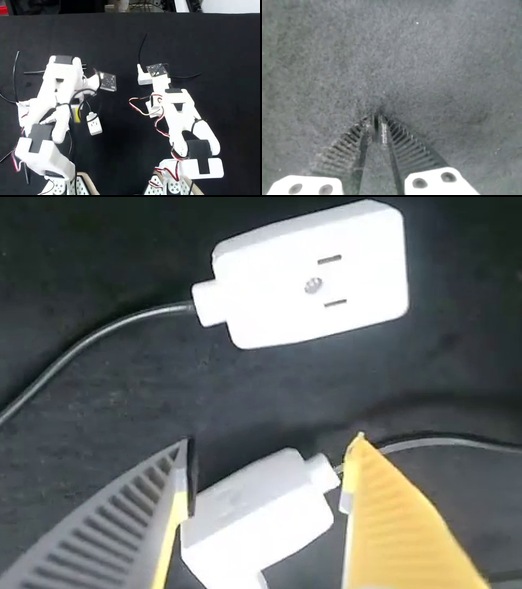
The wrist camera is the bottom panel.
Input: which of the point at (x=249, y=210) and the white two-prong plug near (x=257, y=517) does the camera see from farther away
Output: the white two-prong plug near (x=257, y=517)
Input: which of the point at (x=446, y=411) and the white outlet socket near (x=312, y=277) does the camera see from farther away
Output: the point at (x=446, y=411)
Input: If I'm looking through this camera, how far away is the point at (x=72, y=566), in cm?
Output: 8.3 centimeters
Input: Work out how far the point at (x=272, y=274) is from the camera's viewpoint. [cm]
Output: 12.7 centimeters
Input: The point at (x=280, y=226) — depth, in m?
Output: 0.131 meters
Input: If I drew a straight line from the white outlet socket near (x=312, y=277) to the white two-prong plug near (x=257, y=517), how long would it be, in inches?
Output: 3.2 inches
